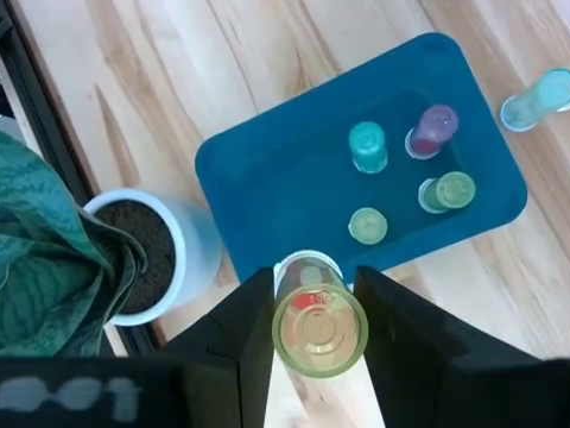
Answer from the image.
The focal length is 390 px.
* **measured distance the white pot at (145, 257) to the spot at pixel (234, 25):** 21.1 centimeters.
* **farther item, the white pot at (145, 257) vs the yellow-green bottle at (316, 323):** The white pot.
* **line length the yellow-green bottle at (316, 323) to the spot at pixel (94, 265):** 16.6 centimeters.
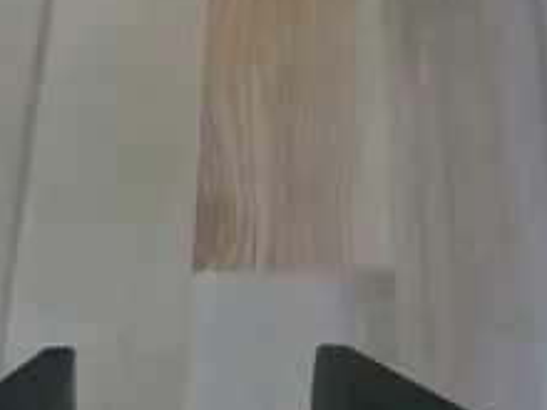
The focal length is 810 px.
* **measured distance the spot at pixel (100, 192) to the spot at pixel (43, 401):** 11.6 centimeters.
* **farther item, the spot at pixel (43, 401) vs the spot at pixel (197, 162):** The spot at pixel (197, 162).
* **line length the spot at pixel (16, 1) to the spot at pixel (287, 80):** 8.3 centimeters.
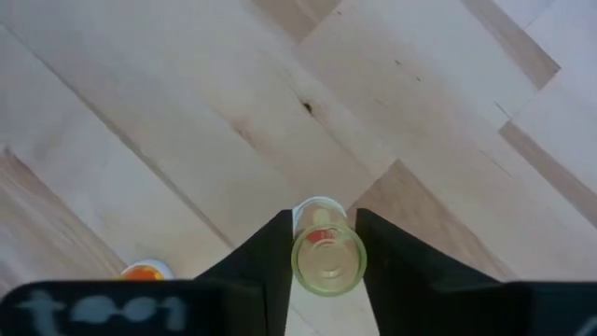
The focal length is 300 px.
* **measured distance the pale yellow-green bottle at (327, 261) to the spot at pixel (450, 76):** 11.5 centimeters.
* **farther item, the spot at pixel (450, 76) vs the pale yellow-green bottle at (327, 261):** The spot at pixel (450, 76).
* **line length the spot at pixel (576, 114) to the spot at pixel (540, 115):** 1.7 centimeters.
